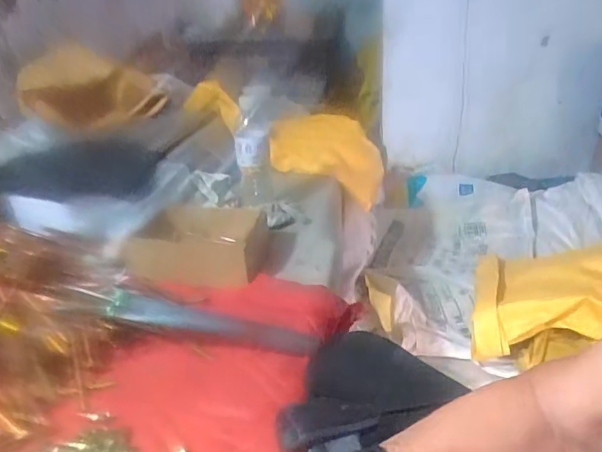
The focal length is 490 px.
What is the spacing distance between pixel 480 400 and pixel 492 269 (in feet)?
3.480

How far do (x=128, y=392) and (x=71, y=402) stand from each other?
0.199 feet

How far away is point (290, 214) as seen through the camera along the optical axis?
0.900 m

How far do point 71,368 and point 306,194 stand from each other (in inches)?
26.24

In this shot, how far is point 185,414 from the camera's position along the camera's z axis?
48.9cm

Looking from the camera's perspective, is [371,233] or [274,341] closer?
[274,341]

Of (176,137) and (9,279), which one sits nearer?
(9,279)

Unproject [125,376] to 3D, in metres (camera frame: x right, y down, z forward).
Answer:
(-0.193, 0.166, 0.558)

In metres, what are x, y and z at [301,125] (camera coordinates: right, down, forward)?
(0.001, -0.260, 1.272)

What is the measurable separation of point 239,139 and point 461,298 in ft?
2.688

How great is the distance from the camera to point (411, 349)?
1.216 m

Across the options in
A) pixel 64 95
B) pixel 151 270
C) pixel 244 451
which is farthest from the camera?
pixel 64 95

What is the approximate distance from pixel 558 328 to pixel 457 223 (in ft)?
1.760

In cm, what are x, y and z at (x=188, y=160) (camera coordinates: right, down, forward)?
(-26.4, -15.5, 118.5)

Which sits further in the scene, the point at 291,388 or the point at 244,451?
the point at 291,388

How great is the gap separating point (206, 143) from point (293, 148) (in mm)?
209

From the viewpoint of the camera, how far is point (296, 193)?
1.110 meters

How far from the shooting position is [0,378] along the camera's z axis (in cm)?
53.4

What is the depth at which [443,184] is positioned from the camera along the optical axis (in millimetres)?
1722

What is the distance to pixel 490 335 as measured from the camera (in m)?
1.123

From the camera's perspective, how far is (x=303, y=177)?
1137 millimetres

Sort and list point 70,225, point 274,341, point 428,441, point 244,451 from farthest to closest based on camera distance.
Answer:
point 70,225 → point 274,341 → point 244,451 → point 428,441

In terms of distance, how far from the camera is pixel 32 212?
92.1 centimetres
